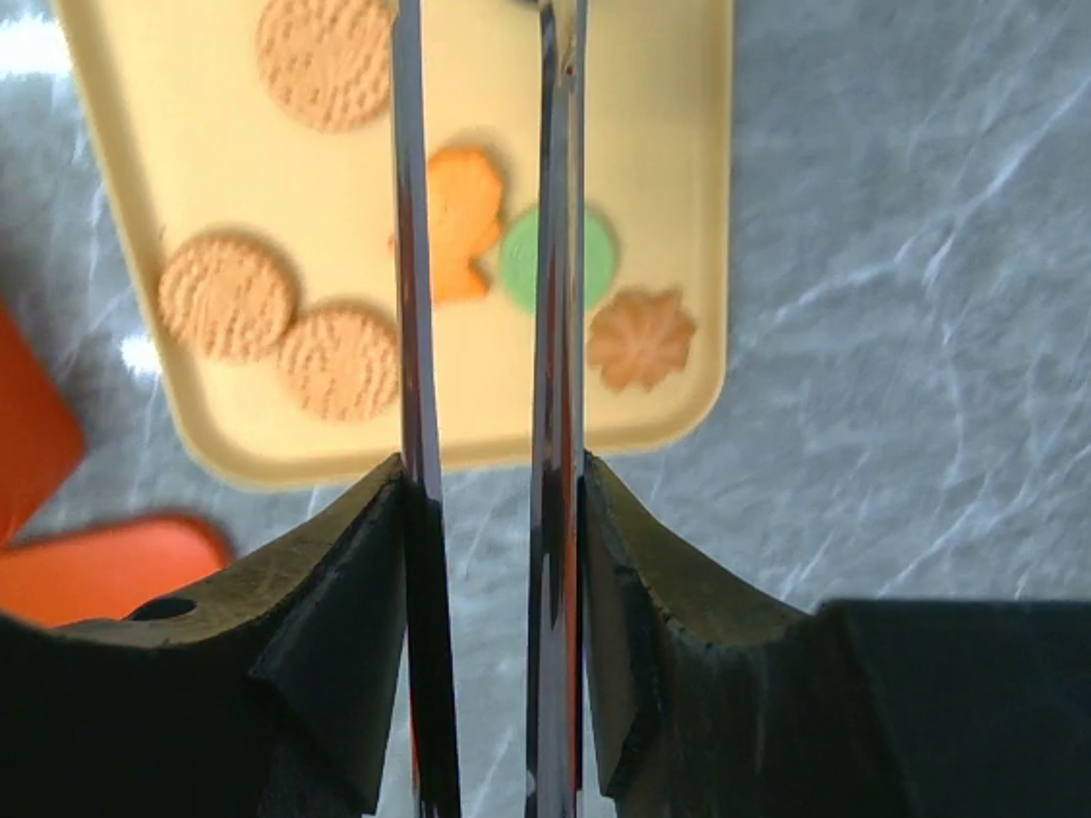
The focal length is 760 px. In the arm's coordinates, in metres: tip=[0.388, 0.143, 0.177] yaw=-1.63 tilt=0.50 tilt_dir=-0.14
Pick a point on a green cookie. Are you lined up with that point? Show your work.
Green cookie: pixel (517, 252)
Where the gripper would land: (493, 279)
Gap right in the image ≈ 0.009 m
Gap up in the image ≈ 0.011 m
Image right, in the arm's axes = (cos(yaw), sin(yaw)) = (cos(-1.63), sin(-1.63)) = (-0.059, -0.998)
Image up, in the arm's axes = (-sin(yaw), cos(yaw)) = (0.998, -0.059)
Move = gap right × image right + gap up × image up = 0.009 × (-0.059, -0.998) + 0.011 × (0.998, -0.059) = (0.010, -0.010) m
Target = tip + move = (0.388, 0.143) + (0.010, -0.010) = (0.398, 0.133) m
Length of the move = √(0.010² + (-0.010)²) = 0.014 m
Lined up (within 0.02 m)? 0.014 < 0.02, so yes
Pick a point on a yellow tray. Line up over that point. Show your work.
Yellow tray: pixel (155, 4)
Where the gripper would land: (493, 279)
Gap right in the image ≈ -0.112 m
Gap up in the image ≈ 0.097 m
Image right, in the arm's axes = (cos(yaw), sin(yaw)) = (cos(-1.63), sin(-1.63)) = (-0.059, -0.998)
Image up, in the arm's axes = (-sin(yaw), cos(yaw)) = (0.998, -0.059)
Move = gap right × image right + gap up × image up = -0.112 × (-0.059, -0.998) + 0.097 × (0.998, -0.059) = (0.103, 0.106) m
Target = tip + move = (0.388, 0.143) + (0.103, 0.106) = (0.491, 0.249) m
Length of the move = √(0.103² + 0.106²) = 0.148 m
Lined up already (within 0.02 m)? 0.148 ≥ 0.02, so no
